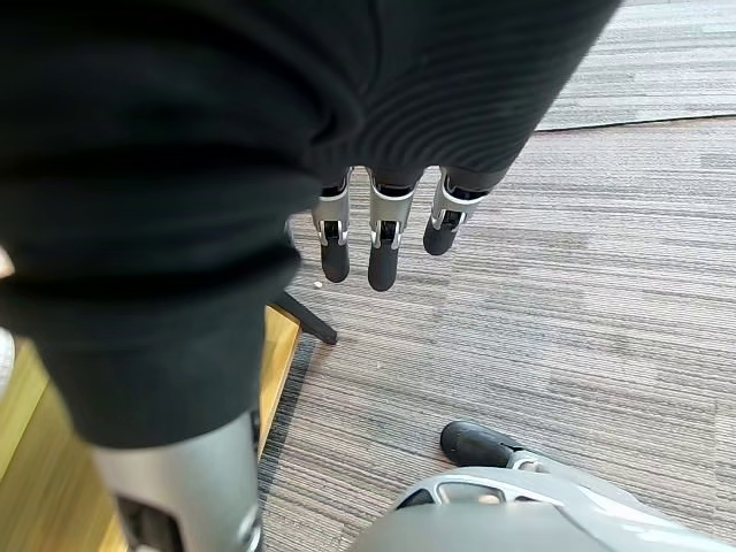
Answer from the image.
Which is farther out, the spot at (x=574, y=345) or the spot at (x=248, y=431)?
The spot at (x=574, y=345)
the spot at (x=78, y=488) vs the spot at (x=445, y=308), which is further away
The spot at (x=445, y=308)
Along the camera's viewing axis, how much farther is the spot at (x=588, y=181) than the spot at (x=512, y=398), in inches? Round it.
~3 inches
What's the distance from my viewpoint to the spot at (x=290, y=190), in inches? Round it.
~2 inches
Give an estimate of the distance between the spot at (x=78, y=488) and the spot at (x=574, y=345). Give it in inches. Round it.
~24 inches
